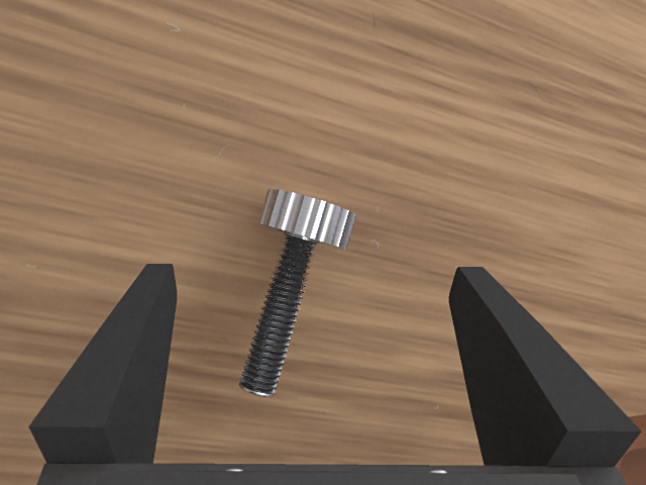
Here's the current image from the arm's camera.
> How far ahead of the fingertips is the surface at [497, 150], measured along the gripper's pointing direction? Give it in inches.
3in
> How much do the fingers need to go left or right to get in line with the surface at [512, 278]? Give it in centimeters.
8cm right
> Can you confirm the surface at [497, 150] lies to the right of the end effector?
Yes
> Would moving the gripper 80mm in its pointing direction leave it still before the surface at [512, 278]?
No
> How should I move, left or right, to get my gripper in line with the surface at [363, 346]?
Right
